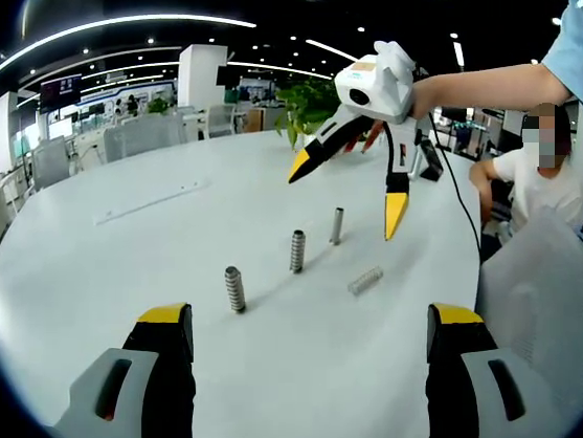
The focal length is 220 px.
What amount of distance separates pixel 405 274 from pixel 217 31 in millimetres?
6005

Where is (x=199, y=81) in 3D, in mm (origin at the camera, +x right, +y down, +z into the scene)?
(-2356, -3378, 4396)

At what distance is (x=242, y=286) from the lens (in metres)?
0.209

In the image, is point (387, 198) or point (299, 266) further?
point (299, 266)

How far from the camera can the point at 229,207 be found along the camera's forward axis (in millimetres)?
419

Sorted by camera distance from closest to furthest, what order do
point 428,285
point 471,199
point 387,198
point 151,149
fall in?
1. point 387,198
2. point 428,285
3. point 471,199
4. point 151,149

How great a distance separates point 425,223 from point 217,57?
6.187 meters

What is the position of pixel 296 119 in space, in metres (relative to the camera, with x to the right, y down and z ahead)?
(0.015, -0.337, 0.704)

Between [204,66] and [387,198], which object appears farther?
[204,66]

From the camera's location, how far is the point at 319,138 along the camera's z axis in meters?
0.280

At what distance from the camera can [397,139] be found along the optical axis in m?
0.217

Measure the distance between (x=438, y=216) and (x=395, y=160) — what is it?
301mm

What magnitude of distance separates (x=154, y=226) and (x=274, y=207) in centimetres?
23.5

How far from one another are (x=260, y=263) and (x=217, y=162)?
19.97 inches

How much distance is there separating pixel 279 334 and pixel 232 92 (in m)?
4.250

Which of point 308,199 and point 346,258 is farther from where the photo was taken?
point 308,199

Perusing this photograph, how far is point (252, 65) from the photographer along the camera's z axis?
516.8cm

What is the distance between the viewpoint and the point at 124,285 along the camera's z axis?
0.734 feet

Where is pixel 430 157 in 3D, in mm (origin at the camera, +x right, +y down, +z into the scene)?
(504, -221, 669)

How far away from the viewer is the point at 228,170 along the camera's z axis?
0.615 metres

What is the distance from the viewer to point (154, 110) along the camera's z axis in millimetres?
2421

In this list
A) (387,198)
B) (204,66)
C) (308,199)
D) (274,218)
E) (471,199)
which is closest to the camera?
(387,198)

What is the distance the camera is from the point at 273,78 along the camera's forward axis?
5.583 meters
